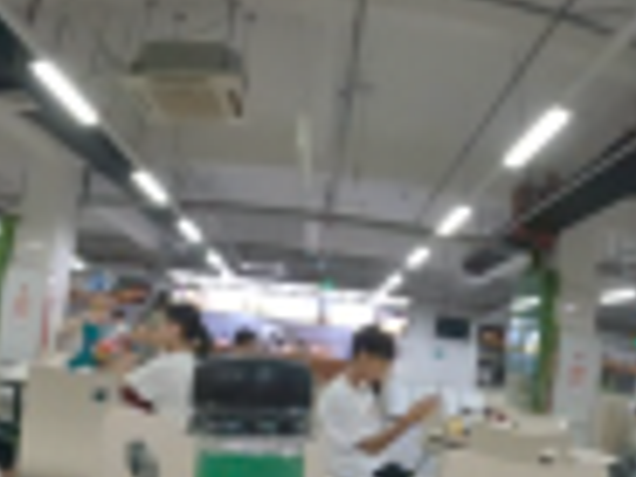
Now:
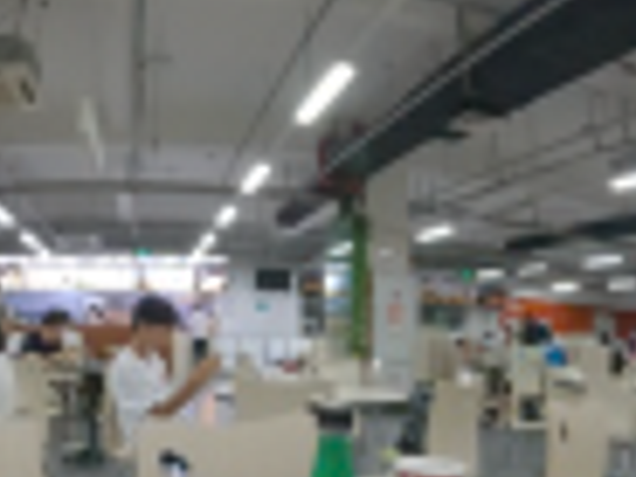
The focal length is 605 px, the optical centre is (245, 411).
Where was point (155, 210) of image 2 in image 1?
[344, 245]
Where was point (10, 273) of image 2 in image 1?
[190, 291]
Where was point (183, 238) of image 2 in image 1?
[369, 276]
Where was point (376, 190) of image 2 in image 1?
[567, 245]
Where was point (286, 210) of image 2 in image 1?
[475, 258]
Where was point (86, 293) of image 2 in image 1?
[265, 321]
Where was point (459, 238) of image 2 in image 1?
out of view
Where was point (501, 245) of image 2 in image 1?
out of view
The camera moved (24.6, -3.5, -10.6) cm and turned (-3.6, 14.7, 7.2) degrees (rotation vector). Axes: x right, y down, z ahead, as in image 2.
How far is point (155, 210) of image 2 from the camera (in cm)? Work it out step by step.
Same point in image 1: (344, 245)
Lens distortion: too large to triangulate
Depth by eye ≈ 768.3 cm
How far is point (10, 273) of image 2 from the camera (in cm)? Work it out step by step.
Same point in image 1: (190, 291)
Lens distortion: too large to triangulate
Depth by eye ≈ 725.0 cm
